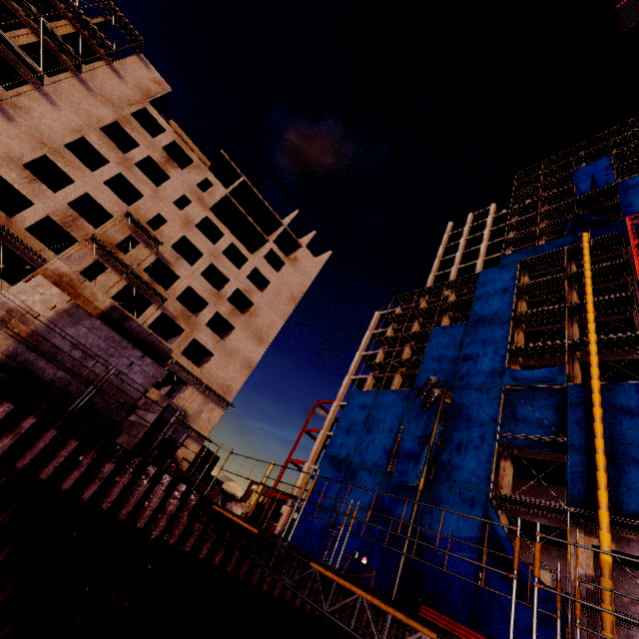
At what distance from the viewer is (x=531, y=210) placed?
1889 inches

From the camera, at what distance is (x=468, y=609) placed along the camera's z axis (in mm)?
16984

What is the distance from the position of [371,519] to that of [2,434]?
2388 cm

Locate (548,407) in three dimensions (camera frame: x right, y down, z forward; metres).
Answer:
(15.68, 6.05, 21.86)

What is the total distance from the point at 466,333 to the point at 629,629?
68.5 feet

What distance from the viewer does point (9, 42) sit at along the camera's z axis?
2662 centimetres

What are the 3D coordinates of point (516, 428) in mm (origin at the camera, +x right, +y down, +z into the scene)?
(13781, 7640, 22328)

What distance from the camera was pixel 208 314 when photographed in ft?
115

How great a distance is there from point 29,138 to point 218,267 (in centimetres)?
1881

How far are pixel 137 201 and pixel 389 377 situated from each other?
1361 inches

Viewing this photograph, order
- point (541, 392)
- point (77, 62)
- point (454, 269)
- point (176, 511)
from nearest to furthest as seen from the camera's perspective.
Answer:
1. point (176, 511)
2. point (541, 392)
3. point (77, 62)
4. point (454, 269)

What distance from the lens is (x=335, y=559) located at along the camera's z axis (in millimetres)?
23672

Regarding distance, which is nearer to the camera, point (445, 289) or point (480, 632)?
point (480, 632)

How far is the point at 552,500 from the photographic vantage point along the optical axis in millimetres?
22703

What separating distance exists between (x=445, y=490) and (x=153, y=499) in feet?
66.3

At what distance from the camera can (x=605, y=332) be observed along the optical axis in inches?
1025

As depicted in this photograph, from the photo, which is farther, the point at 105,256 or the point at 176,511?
the point at 105,256

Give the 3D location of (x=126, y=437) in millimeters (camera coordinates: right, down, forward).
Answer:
(-5560, 3405, 9195)

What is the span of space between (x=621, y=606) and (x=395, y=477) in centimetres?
1276

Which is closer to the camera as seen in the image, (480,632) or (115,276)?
(480,632)

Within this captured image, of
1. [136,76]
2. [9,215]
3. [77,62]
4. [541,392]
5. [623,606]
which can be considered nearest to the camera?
[623,606]

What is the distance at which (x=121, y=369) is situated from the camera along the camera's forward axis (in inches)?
350

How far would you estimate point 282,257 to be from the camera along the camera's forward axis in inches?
1705
